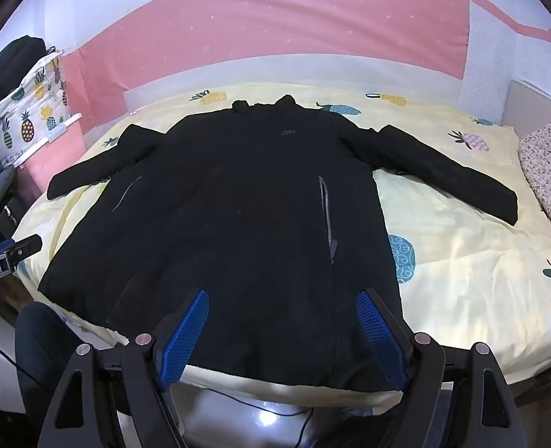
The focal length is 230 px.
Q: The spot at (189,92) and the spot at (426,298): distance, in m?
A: 1.178 meters
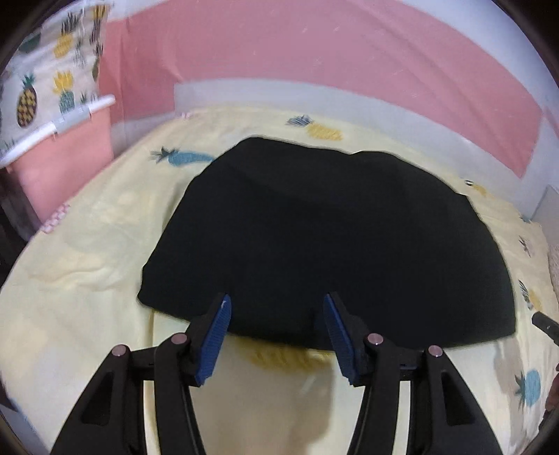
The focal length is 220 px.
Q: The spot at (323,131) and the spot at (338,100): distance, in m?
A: 0.167 meters
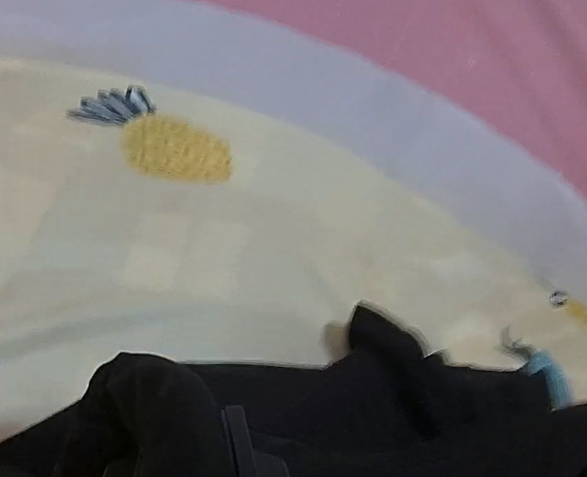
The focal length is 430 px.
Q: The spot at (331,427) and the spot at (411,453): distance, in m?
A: 0.057 meters
